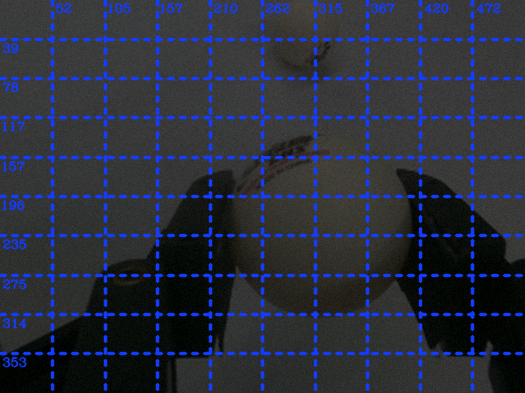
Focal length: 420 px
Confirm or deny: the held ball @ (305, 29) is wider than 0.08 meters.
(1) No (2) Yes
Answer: (1) No
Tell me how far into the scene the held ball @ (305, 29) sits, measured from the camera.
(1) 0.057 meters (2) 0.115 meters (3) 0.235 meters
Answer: (3) 0.235 meters
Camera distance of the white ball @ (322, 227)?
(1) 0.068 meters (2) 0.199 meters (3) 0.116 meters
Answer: (1) 0.068 meters
